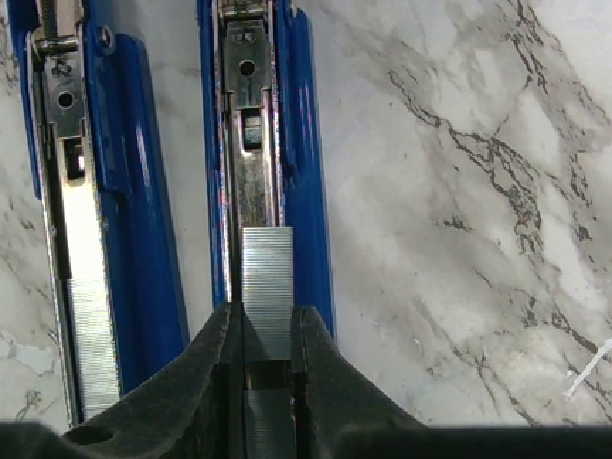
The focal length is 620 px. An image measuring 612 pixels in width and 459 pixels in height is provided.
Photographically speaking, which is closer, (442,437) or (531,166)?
(442,437)

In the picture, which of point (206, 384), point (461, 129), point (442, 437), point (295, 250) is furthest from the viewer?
point (461, 129)

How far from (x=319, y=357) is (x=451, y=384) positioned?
3.57 inches

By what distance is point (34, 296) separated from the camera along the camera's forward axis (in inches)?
7.49

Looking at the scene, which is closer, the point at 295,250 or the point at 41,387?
the point at 295,250

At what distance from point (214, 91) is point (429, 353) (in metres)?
0.097

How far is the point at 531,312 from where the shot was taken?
0.590 feet

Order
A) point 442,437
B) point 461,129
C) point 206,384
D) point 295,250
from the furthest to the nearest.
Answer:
point 461,129, point 295,250, point 206,384, point 442,437

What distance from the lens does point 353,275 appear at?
183 mm

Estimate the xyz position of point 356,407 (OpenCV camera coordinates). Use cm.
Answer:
(0.7, 2.4, 8.3)

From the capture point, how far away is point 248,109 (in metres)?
0.158

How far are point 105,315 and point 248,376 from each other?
1.74 inches

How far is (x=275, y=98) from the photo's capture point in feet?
0.521

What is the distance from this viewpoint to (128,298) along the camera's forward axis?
0.167 meters

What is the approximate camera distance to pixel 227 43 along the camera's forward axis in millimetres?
158

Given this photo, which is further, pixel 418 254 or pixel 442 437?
pixel 418 254

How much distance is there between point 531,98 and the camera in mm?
178

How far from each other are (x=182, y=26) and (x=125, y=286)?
80 millimetres

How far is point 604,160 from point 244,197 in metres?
0.104

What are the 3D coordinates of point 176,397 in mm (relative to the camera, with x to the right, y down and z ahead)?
(-19, 24, 87)

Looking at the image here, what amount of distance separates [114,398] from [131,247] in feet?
0.137

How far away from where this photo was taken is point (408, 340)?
183mm

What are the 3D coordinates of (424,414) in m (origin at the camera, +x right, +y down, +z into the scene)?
(0.035, 0.055, 0.183)
